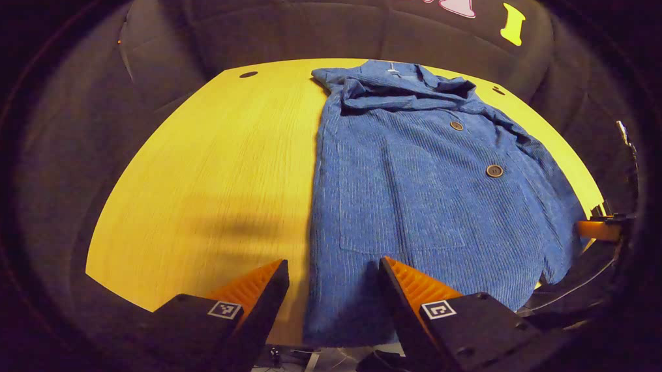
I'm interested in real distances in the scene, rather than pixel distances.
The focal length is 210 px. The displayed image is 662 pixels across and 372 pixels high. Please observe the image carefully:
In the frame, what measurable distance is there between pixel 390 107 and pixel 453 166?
14.0 centimetres

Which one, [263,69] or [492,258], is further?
[263,69]

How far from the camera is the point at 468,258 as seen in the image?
0.137 m

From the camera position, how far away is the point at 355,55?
59.0cm

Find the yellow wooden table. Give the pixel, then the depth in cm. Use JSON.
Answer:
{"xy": [220, 167], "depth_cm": 22.9}

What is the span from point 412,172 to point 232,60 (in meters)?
0.768

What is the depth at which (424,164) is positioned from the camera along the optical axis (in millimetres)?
215

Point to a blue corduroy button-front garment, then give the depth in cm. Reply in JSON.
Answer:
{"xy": [429, 193], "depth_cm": 18.8}

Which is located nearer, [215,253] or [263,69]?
[215,253]

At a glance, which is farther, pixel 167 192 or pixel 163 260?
pixel 167 192

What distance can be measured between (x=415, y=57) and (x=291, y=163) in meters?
0.698

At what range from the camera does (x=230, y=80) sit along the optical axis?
485 millimetres

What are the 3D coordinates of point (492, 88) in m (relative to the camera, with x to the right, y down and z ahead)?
(0.602, -0.421, 0.519)

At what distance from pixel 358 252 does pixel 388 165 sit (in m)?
0.111

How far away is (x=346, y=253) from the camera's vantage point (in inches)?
5.97

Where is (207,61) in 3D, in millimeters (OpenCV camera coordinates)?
(-466, -542, 553)

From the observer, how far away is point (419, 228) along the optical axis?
0.162 meters

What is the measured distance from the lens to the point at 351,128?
26.9 centimetres

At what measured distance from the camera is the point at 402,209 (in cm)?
17.9
